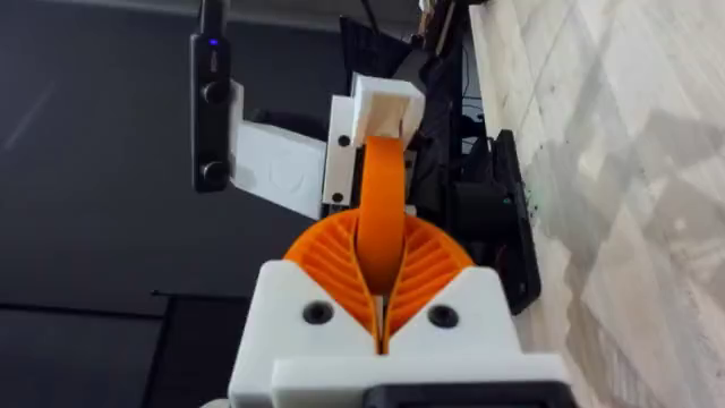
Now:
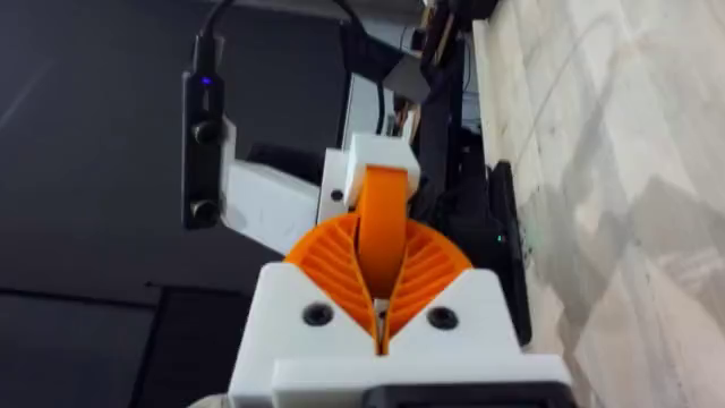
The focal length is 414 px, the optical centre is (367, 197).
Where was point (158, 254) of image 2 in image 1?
[163, 265]
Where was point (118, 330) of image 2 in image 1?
[125, 342]
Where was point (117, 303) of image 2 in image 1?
[123, 314]
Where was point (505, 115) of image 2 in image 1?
[505, 87]
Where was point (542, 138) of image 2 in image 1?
[542, 99]
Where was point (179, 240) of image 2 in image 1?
[184, 250]
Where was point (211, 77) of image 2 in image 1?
[218, 39]
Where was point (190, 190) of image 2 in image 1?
[200, 151]
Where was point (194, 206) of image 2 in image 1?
[204, 168]
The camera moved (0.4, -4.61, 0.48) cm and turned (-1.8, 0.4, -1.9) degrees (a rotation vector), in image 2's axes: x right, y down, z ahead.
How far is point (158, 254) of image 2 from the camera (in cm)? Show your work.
Same point in image 1: (163, 265)
Lens distortion: small
Corrected for the turn = (163, 265) rotated by (1.8, -0.4, 1.9) degrees = (158, 245)
Shift in y = 245 − 254 = -9 px, too small to triangulate
Estimated depth ≈ 218.1 cm
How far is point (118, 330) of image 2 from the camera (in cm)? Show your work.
Same point in image 1: (125, 342)
Lens distortion: small
Corrected for the turn = (125, 342) rotated by (1.8, -0.4, 1.9) degrees = (119, 320)
Shift in y = 320 − 330 = -10 px
Pixels from centre = 320 − 197 = 123 px
Depth = (focal length × move down − pixels from centre × move ahead) / shift = (414 × (-4.61) − 123 × 0.48) / (-10) = (-1908.54 − 59.04) / (-10) = -1967.58 / (-10) = 196.8 cm
